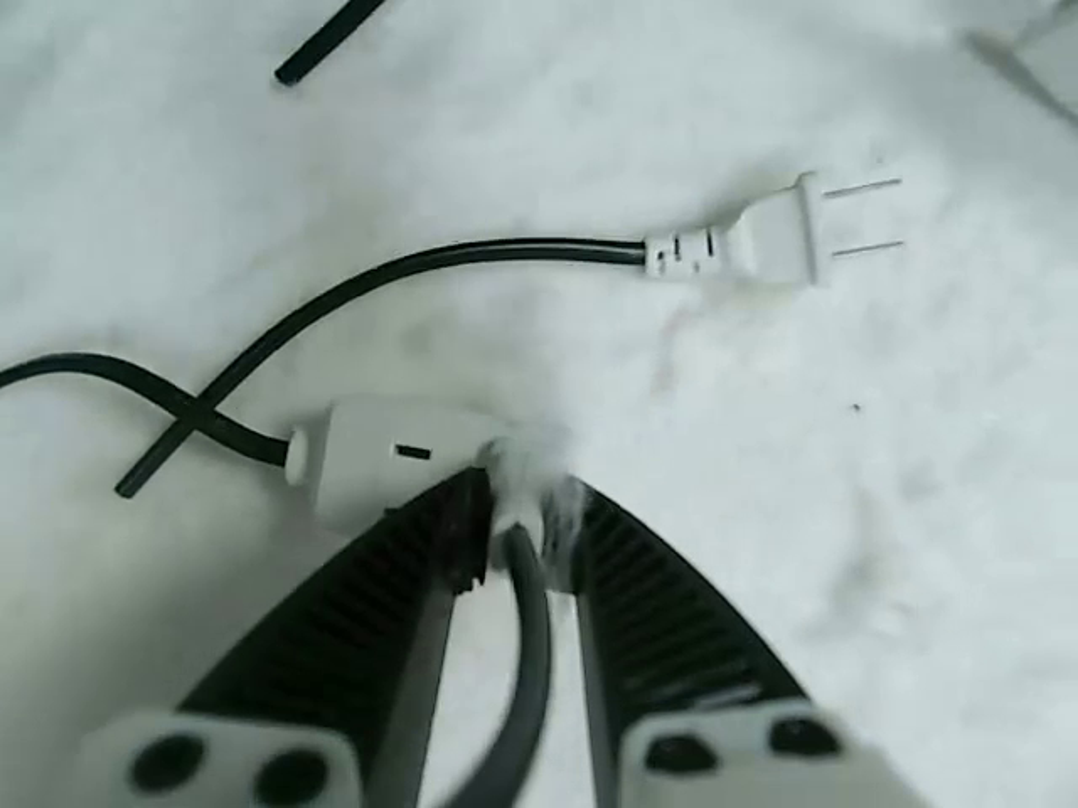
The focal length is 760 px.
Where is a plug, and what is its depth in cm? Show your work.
Location: (787, 236)
Edge pixels: (774, 192), (774, 283)
Apparent size = 283 − 192 = 91 px
True size ≈ 1.8 cm
Depth = focal length × true size / apparent size = 760 × 1.8 / 91 = 15.0 cm
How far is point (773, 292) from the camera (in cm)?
15.9
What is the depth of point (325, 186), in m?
0.164
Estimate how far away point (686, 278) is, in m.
0.159
